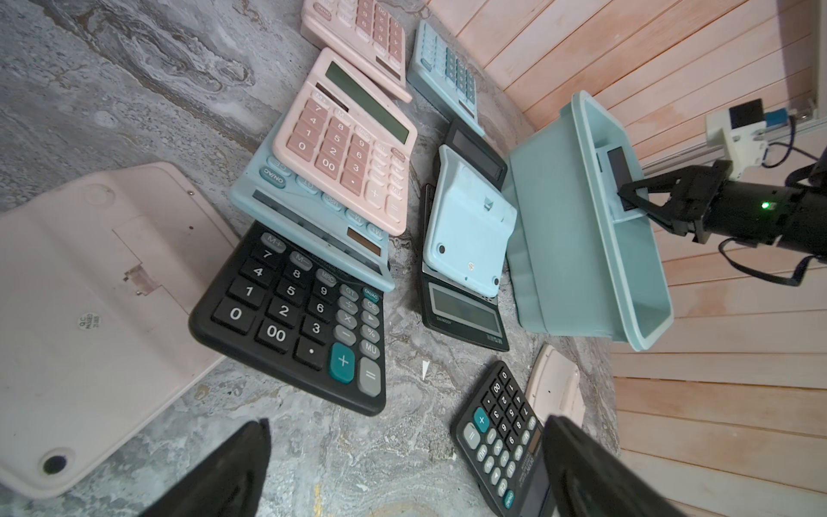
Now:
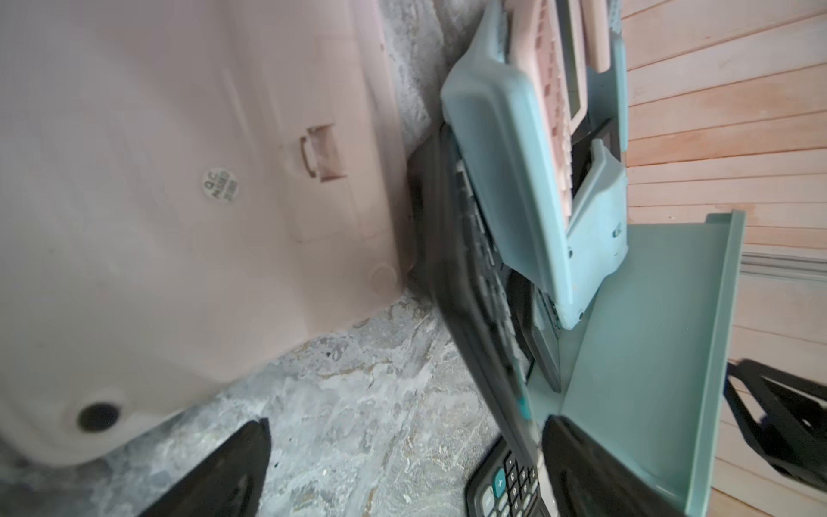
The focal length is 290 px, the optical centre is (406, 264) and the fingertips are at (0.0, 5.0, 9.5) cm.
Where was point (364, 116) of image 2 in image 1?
[162, 250]
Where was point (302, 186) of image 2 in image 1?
[136, 302]
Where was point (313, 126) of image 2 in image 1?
[128, 270]
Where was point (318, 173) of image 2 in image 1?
[142, 291]
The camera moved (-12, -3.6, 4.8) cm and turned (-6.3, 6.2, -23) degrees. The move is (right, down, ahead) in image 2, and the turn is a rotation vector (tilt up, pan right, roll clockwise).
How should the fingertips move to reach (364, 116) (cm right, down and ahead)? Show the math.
In image 1: (162, 250)
Lens distortion: small
Without the rotation = (162, 250) rotated by (6.3, -6.2, 23) degrees = (130, 101)
Disparity in x = 130 - 364 = -234 px
Pixels from centre = 130 - 406 = -276 px
Depth = (focal length · move right - pixels from centre · move ahead) / disparity = (290 · (-12) - (-276) · 4.8) / (-234) = (-3480 - (-1324.8)) / (-234) = -2155.2 / (-234) = 9.2 cm
Right of the camera ≈ -1.3 cm
Down from the camera ≈ -4.4 cm
From the fingertips = (right, down, depth) - fingertips = (-1.3, -4.4, 9.2) - (0.0, 5.0, 9.5) = (-1.3, -9.4, -0.3) cm
Is that point where the fingertips would close? no
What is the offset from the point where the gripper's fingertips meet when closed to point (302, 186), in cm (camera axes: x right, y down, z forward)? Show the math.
In image 1: (136, 302)
Lens distortion: small
Without the rotation = (136, 302) rotated by (6.3, -6.2, 23) degrees = (81, 144)
Disparity in x = 81 - 302 = -221 px
Pixels from centre = 81 - 406 = -325 px
Depth = (focal length · move right - pixels from centre · move ahead) / disparity = (290 · (-12) - (-325) · 4.8) / (-221) = (-3480 - (-1560)) / (-221) = -1920 / (-221) = 8.7 cm
Right of the camera = (x - centre x) · depth / focal length = (302 - 406) · 8.7 / 290 = -3.1 cm
Down from the camera = (y - centre y) · depth / focal length = (186 - 264) · 8.7 / 290 = -2.3 cm
From the fingertips = (right, down, depth) - fingertips = (-3.1, -2.3, 8.7) - (0.0, 5.0, 9.5) = (-3.1, -7.3, -0.8) cm
Is that point where the fingertips would close? no
